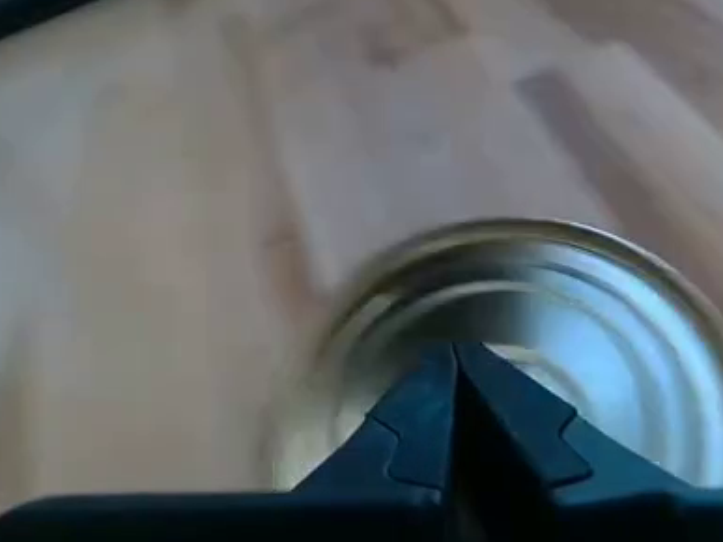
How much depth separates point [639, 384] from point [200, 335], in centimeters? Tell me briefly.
5.6cm behind.

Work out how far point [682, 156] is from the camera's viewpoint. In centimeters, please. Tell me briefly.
Roughly 17.8cm.

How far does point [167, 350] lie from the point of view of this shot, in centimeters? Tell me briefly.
Estimated at 19.3cm.

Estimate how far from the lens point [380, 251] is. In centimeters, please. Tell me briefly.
It's 19.1cm away.

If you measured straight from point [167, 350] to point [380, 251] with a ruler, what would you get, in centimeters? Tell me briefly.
It's about 7.3cm.

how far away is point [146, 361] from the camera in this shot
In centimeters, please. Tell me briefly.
19.3cm.

